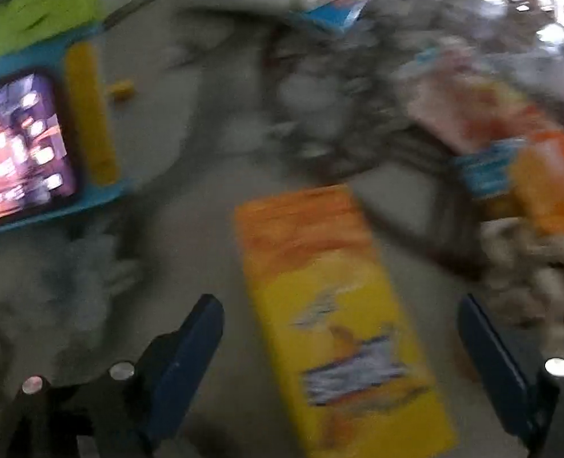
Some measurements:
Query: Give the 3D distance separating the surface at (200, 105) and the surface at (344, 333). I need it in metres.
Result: 0.201
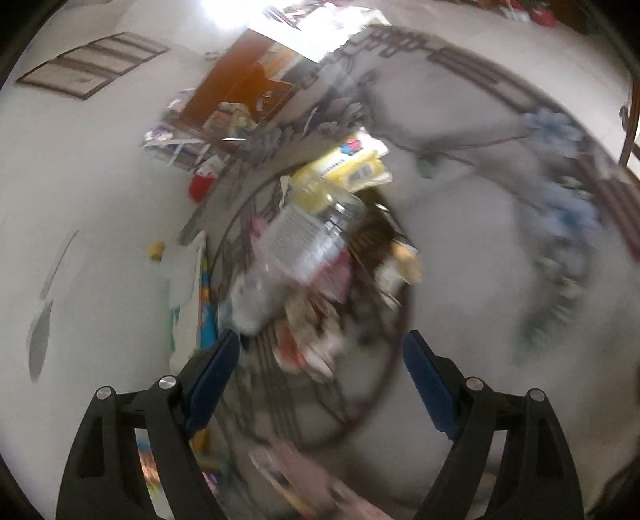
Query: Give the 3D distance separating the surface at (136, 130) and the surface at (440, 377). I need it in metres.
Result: 1.433
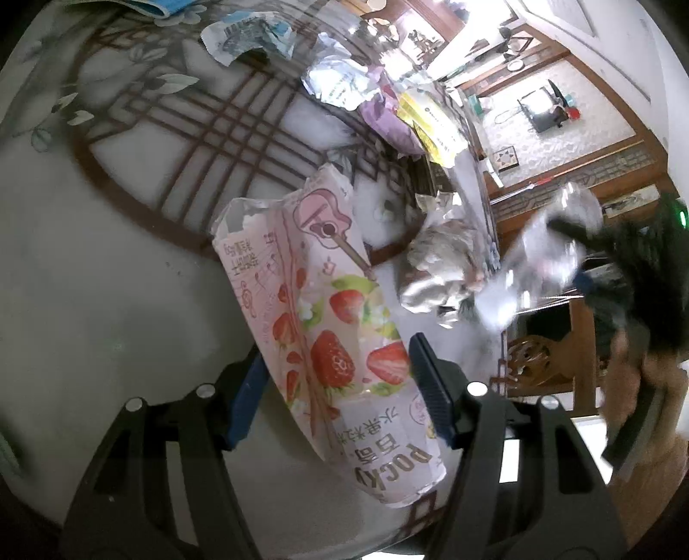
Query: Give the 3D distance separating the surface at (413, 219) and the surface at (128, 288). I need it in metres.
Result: 0.245
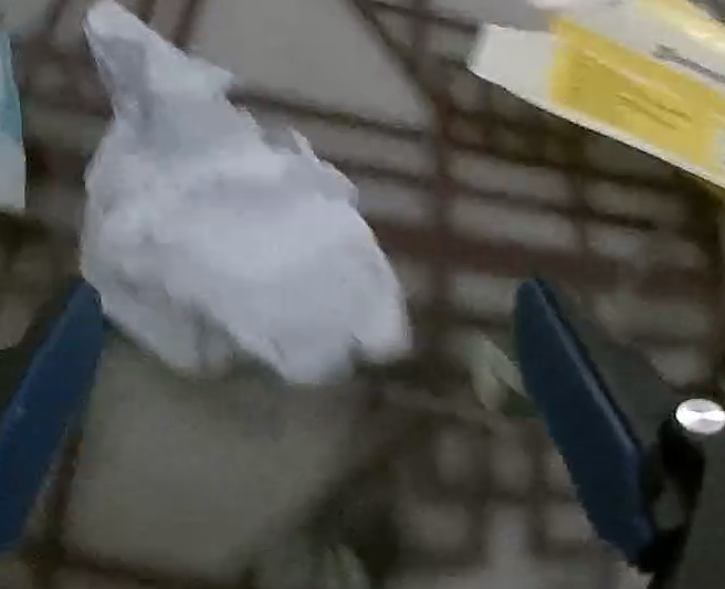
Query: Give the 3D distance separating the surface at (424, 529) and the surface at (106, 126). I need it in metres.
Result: 0.140
